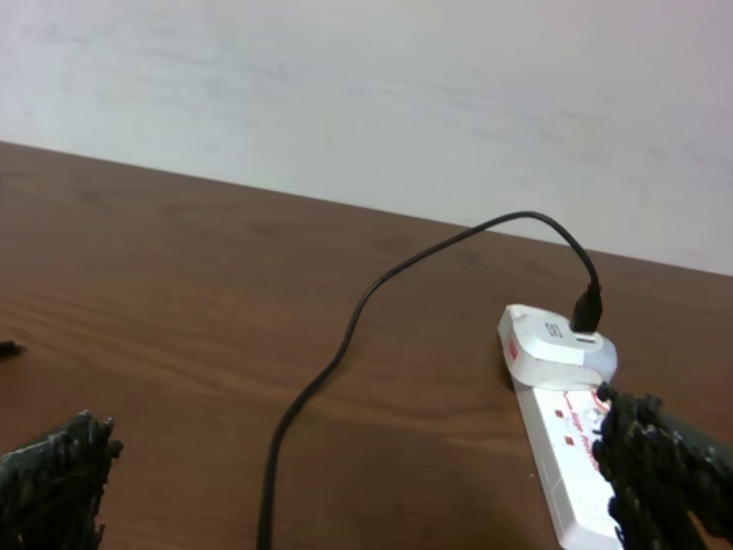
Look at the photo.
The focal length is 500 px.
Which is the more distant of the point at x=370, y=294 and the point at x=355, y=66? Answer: the point at x=355, y=66
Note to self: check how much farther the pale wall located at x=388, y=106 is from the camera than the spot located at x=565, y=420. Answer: 24.8 centimeters
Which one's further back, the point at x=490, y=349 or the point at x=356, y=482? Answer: the point at x=490, y=349
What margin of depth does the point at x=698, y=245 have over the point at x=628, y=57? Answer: 9.8 centimeters
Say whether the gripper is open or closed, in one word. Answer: Open
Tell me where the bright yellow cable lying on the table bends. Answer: The cable is black, not yellow.
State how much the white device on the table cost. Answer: I can't tell the price of the white device from a photo.
